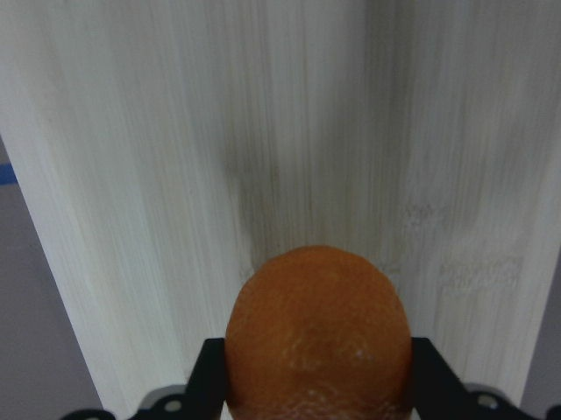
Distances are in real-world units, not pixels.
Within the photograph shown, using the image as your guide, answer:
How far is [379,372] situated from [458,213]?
0.329ft

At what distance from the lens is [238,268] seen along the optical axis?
20.7 centimetres

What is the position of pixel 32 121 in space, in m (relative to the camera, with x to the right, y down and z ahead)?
(-0.110, -0.039, 0.177)

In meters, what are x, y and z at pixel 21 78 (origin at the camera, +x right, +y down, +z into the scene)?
(-0.110, -0.055, 0.169)

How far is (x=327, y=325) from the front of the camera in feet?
0.425

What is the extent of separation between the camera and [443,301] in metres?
0.216

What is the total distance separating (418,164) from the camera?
0.607 ft

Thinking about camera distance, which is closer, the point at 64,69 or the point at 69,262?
the point at 64,69

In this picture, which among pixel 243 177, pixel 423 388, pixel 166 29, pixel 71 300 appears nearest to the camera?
pixel 423 388

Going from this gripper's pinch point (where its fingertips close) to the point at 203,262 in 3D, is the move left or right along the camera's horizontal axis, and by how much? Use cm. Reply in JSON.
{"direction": "left", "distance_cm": 5.3}

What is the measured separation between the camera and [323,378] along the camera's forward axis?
0.124 metres

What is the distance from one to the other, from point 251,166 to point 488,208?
0.115 metres

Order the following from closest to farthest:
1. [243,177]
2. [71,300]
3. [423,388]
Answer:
1. [423,388]
2. [243,177]
3. [71,300]

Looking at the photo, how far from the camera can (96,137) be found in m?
0.180

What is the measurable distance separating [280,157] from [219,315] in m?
0.094

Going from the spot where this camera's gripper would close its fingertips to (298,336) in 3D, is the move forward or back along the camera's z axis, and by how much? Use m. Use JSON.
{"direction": "back", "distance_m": 0.032}

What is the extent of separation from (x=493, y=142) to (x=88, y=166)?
0.184 metres

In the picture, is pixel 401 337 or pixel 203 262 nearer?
pixel 401 337

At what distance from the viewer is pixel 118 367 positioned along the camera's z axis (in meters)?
0.234

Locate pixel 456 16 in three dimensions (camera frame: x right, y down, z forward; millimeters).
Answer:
(68, -77, 160)

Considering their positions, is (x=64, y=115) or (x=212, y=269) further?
(x=212, y=269)

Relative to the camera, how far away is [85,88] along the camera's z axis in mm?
171

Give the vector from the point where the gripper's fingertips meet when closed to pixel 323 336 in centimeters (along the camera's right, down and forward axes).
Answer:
(0.1, -1.8, -3.2)

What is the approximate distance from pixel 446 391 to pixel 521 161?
0.119m

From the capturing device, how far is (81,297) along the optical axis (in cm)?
21.4

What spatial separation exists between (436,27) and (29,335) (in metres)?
0.261

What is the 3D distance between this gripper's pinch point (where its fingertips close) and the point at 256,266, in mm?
60
